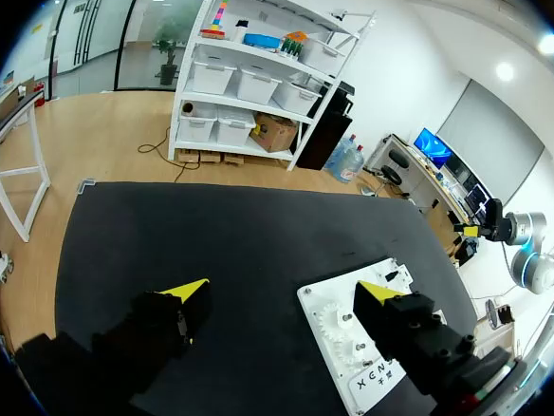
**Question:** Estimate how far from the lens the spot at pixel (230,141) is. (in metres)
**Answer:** Approximately 1.512 m.

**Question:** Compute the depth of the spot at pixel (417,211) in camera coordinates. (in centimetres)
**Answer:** 77.9 cm or so.

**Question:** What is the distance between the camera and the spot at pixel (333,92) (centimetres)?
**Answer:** 135.5 cm, roughly.

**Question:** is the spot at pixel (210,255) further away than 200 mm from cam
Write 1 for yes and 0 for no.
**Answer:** 1

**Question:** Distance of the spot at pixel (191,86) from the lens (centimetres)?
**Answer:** About 114.0 cm from the camera.

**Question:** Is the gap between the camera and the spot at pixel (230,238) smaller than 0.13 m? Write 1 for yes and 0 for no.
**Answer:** 0

